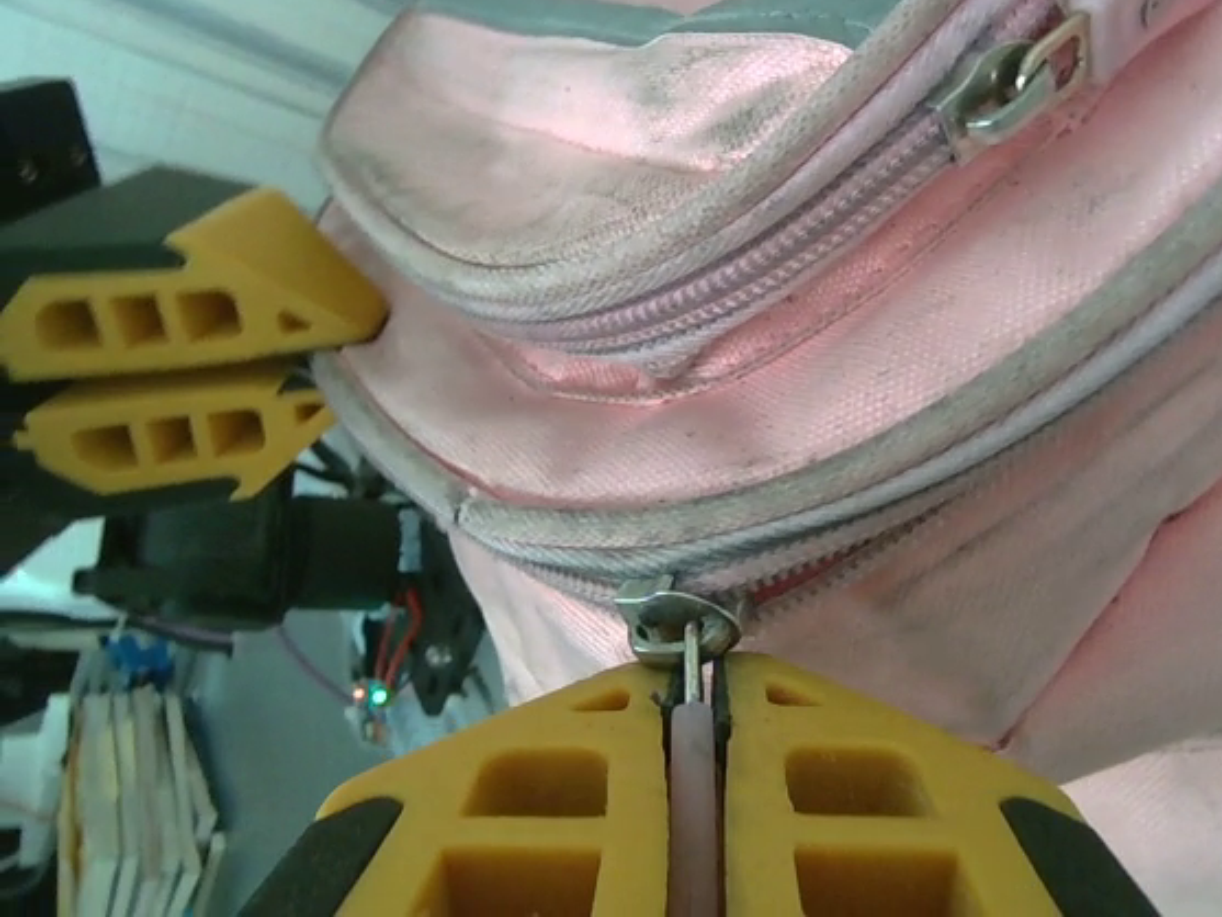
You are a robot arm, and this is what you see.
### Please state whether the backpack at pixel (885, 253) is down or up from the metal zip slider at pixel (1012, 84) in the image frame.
down

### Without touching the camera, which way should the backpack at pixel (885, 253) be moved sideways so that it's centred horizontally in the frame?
left

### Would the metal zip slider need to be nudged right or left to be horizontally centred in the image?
left

